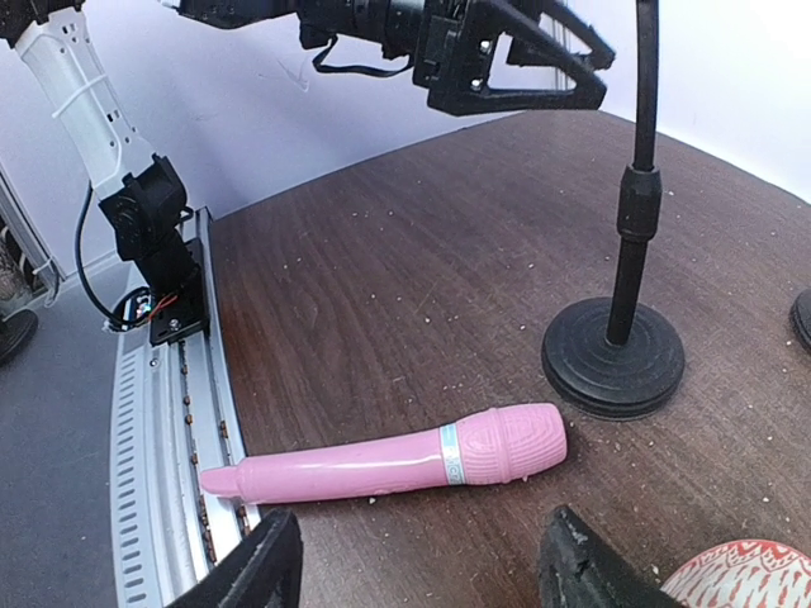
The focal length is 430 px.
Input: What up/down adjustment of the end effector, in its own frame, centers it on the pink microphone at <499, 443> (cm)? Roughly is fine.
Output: For the arm to point straight at the pink microphone at <499, 443>, its up/down shift in the gripper frame is 7 centimetres down.
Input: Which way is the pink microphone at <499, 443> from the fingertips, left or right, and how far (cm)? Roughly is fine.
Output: Roughly 5 centimetres right for the pink microphone at <499, 443>.
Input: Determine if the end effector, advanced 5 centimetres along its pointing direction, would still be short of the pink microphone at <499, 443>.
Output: yes
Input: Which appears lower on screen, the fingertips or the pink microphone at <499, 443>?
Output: In the picture, the fingertips appear lower than the pink microphone at <499, 443>.
